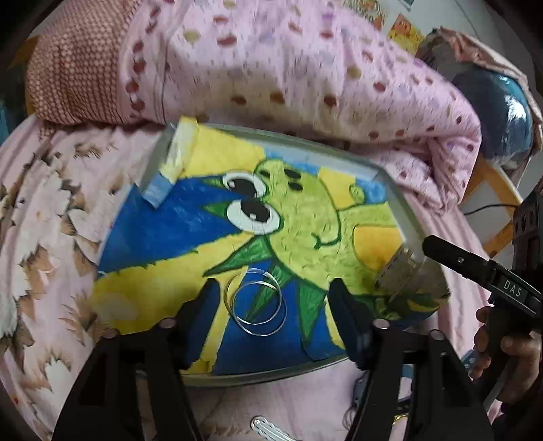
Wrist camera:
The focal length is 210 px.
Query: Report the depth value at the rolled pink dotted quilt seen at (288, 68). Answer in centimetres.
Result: 17.2 centimetres
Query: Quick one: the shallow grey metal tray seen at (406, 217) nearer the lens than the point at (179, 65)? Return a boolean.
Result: false
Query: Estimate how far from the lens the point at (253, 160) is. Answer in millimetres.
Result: 250 millimetres
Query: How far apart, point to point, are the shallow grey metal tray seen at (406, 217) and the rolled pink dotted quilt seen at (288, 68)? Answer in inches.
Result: 10.7 inches
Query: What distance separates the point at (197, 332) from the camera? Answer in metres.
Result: 0.077 metres
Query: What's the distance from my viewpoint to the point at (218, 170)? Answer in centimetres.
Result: 22.5 centimetres
